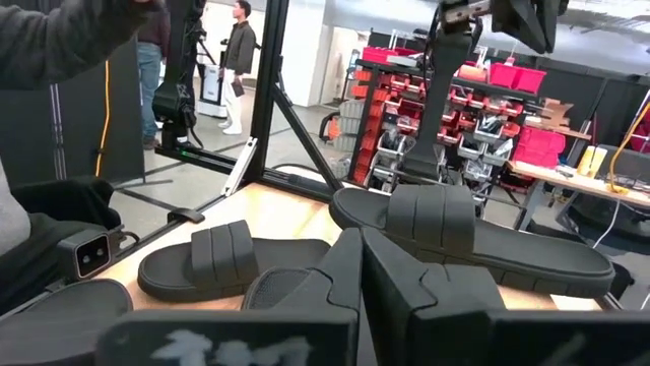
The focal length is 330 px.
Q: Along the viewing direction, how far away is point [201, 258] in metres?
A: 0.40 m
Q: Point [299, 251] or point [300, 67], farther from camera?
A: point [300, 67]
Q: Tell me how far into the scene point [121, 54] sits, measured from the camera. Answer in metres.
A: 1.92 m
Q: What's the camera depth reading for point [625, 90] in metres?
A: 3.37 m
Q: Please compute the straight-line distance between point [201, 258] and point [625, 90]. Answer in metres.
A: 4.49 m
Q: How much distance lies between point [412, 269] and point [121, 54], point to point in metres?
A: 2.35 m
